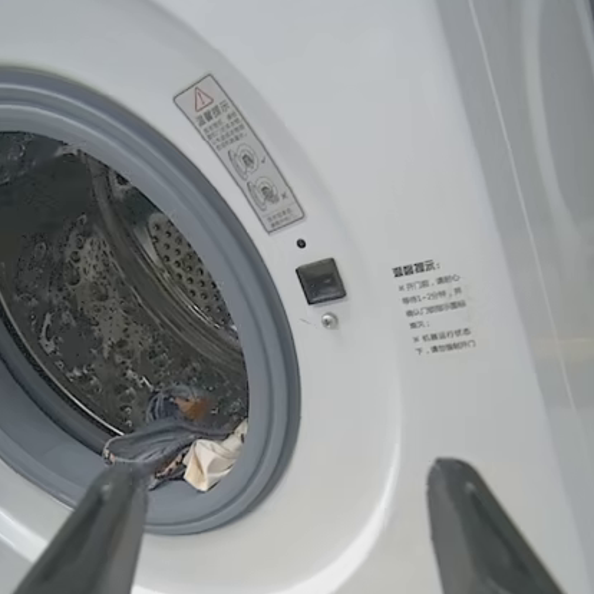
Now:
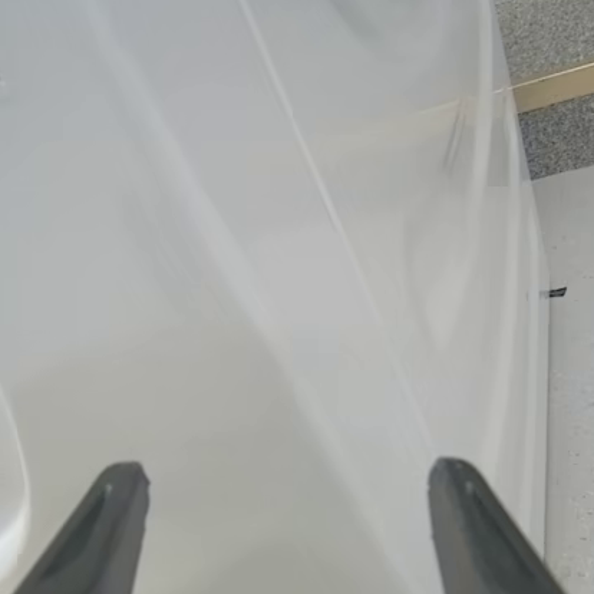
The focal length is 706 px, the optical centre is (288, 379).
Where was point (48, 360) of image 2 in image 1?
[431, 455]
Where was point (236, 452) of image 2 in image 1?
[512, 513]
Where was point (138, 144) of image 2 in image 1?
[514, 370]
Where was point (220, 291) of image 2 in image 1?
[530, 430]
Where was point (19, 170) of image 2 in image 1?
[460, 373]
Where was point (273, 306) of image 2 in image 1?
[549, 439]
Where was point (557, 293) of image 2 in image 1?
out of view
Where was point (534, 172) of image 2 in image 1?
out of view
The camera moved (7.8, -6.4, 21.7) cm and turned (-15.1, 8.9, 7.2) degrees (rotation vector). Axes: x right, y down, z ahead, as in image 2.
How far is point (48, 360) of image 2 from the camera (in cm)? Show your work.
Match in image 1: (431, 455)
Lens distortion: small
Corrected for the turn = (431, 455) rotated by (15.1, -8.9, -7.2) degrees = (316, 257)
Shift in x = 316 - 48 = 268 px
Pixels from centre = 316 - 288 = 28 px
Depth = (focal length * move right - pixels from centre * move ahead) / shift = (706 * 7.8 - 28 * 21.7) / 268 = (5506.8 - 607.6) / 268 = 4899.2 / 268 = 18.3 cm
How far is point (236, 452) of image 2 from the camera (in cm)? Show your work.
Match in image 1: (512, 513)
Lens distortion: small
Corrected for the turn = (512, 513) rotated by (15.1, -8.9, -7.2) degrees = (397, 303)
Shift in x = 397 - 236 = 161 px
Pixels from centre = 397 - 288 = 109 px
Depth = (focal length * move right - pixels from centre * move ahead) / shift = (706 * 7.8 - 109 * 21.7) / 161 = (5506.8 - 2365.3) / 161 = 3141.5 / 161 = 19.5 cm
